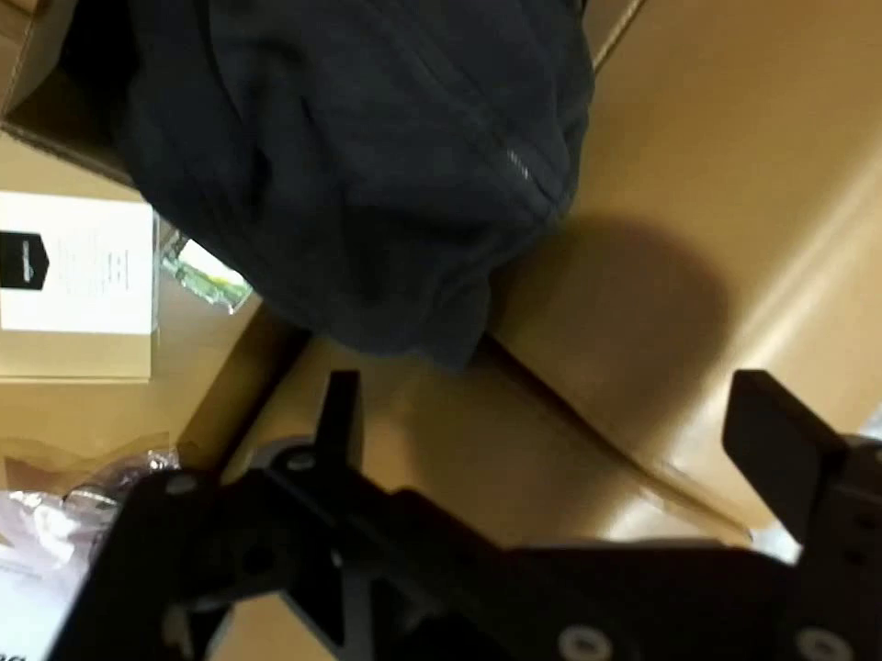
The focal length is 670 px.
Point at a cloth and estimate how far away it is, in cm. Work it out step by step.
Location: (354, 166)
Edges: (134, 184), (576, 184)
Size in pixels = 576 - 134 = 442 px
Real size ≈ 27.7 cm
Distance from the camera = focal length × real size / size in pixels = 670 × 27.7 / 442 = 42.0 cm
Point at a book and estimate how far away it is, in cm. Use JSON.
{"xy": [51, 354], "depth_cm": 63.8}
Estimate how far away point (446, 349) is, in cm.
49.4
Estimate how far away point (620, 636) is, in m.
0.070
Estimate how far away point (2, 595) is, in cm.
72.3
